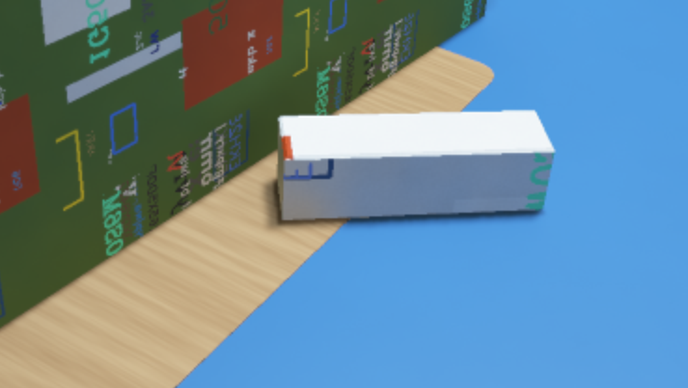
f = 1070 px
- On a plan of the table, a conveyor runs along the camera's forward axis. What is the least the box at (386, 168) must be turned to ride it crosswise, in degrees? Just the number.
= 7
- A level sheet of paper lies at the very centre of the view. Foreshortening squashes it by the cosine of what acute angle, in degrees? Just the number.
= 52
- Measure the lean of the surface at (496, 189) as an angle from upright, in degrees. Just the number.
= 0
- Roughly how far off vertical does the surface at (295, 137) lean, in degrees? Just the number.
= 89
